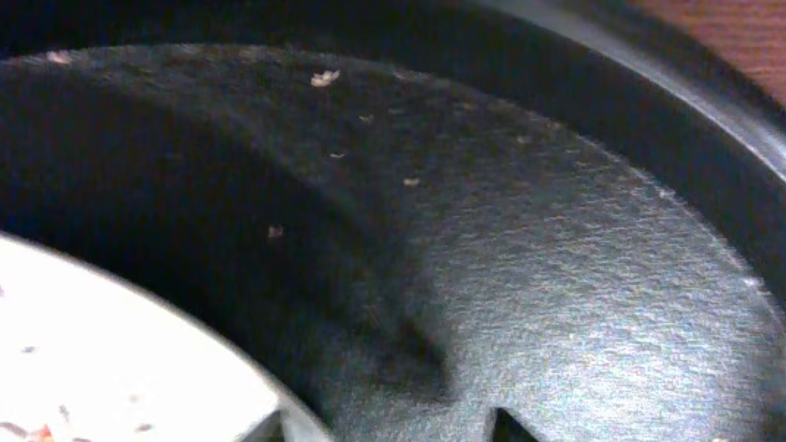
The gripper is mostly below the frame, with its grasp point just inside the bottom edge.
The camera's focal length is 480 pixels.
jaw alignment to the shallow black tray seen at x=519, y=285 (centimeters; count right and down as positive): (2.8, -2.4)
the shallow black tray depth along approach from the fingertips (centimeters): 1.8
